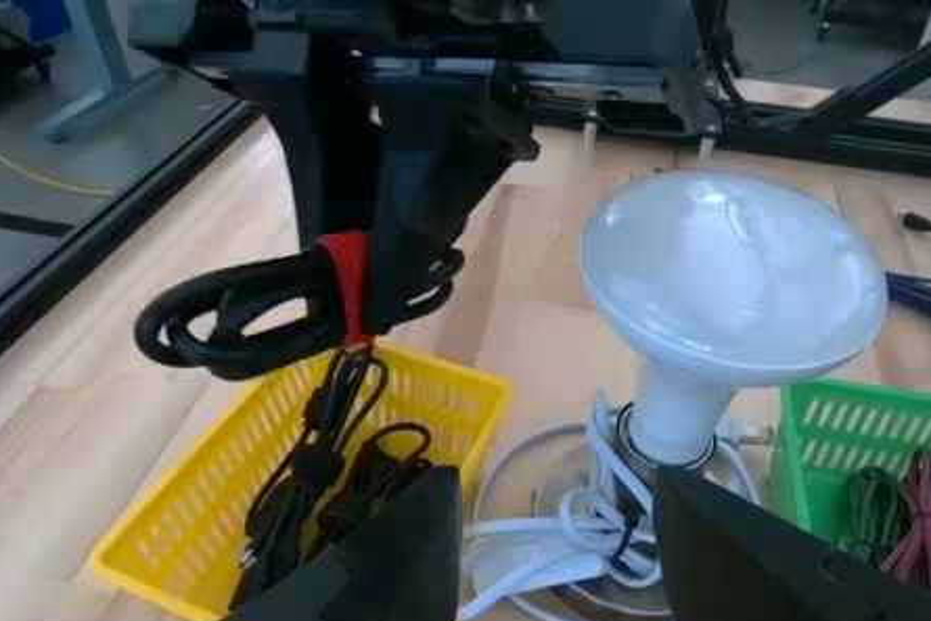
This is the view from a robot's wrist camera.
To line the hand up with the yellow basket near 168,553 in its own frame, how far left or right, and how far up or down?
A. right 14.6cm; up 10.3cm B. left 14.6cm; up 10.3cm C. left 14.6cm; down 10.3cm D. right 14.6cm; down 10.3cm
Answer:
C
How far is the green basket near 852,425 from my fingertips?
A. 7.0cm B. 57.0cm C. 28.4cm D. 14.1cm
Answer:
C
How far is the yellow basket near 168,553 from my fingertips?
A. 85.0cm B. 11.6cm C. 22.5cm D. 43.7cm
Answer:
C
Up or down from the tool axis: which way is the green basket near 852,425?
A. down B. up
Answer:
A
